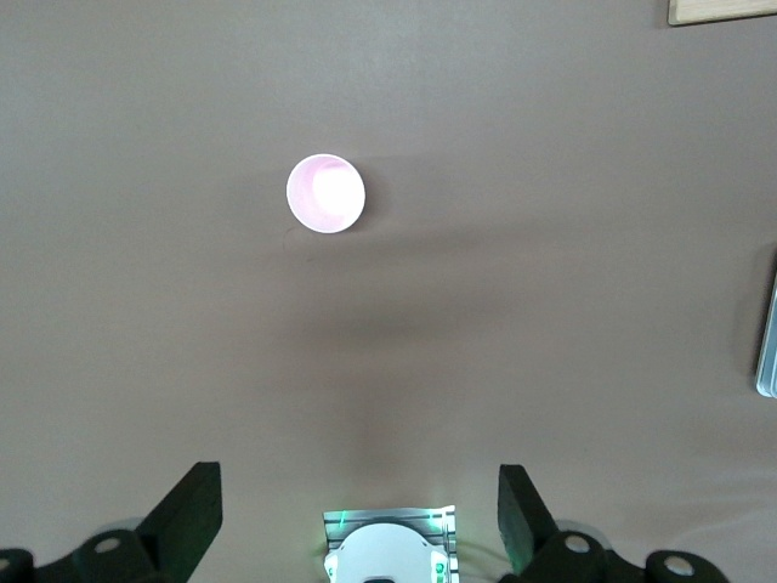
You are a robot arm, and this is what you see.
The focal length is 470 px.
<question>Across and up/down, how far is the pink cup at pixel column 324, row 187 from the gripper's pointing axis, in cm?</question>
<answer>6.5 cm left, then 15.1 cm up</answer>
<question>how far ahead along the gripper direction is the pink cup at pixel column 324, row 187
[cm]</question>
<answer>36.9 cm</answer>
